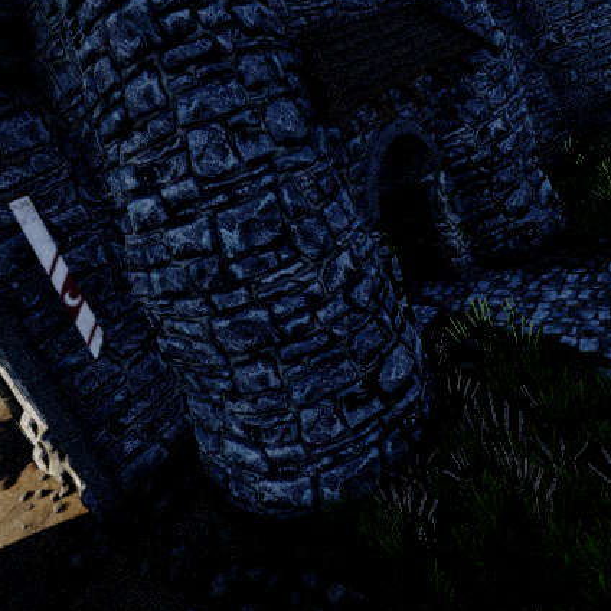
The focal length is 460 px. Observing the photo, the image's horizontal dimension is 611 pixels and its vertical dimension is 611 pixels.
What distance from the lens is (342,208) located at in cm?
695

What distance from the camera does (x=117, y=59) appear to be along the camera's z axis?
215 inches

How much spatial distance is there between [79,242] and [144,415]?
3673 millimetres

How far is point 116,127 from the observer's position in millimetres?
5857

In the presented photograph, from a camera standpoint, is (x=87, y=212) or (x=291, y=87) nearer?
(x=291, y=87)

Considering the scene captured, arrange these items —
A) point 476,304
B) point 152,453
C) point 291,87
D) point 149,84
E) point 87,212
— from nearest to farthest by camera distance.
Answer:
point 149,84 < point 291,87 < point 87,212 < point 152,453 < point 476,304

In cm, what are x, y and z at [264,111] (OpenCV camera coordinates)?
(-55, -256, 582)

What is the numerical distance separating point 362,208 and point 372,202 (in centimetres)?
26

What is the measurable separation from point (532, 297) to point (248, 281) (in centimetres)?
709

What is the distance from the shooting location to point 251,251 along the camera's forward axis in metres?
5.96

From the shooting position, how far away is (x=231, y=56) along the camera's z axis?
553 centimetres

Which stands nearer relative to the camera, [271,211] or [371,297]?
[271,211]

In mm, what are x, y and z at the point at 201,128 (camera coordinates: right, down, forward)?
(-1328, -2230, 5512)

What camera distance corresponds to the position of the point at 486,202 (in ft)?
39.4

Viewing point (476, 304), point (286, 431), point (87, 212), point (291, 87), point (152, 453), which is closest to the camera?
point (291, 87)

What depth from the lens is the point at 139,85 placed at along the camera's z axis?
17.8 feet

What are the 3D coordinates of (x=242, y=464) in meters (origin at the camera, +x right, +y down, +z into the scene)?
(-1.06, 2.53, 7.67)

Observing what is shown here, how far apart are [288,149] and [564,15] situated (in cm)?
1603

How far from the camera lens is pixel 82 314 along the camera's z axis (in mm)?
7216

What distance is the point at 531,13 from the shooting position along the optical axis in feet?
54.1

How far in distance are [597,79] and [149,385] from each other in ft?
61.4

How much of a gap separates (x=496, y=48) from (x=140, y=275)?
30.5 ft

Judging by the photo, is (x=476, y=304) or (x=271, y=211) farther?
(x=476, y=304)
